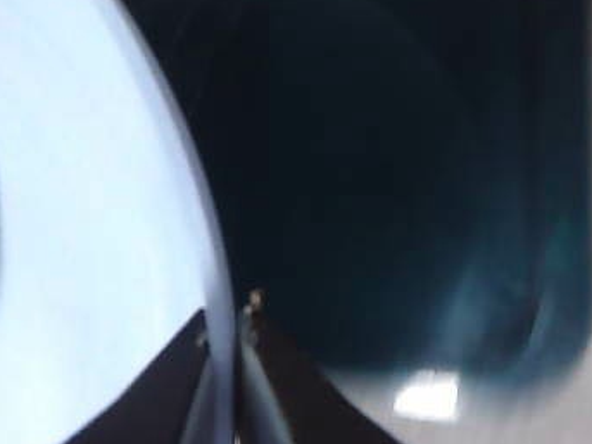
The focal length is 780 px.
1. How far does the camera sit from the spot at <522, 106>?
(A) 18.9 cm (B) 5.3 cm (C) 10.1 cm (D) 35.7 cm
(A)
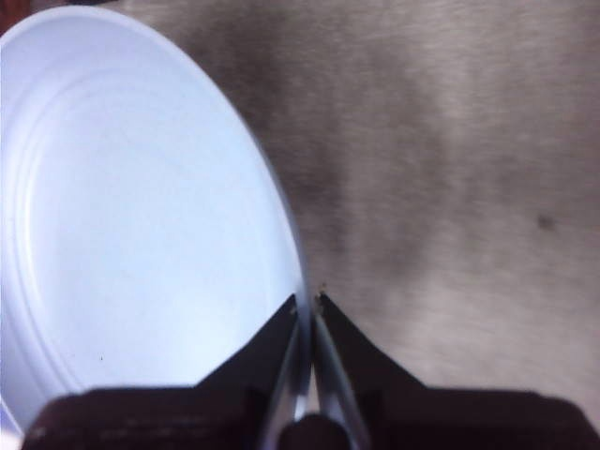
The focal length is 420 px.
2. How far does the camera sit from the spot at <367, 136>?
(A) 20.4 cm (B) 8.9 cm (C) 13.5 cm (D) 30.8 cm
(A)
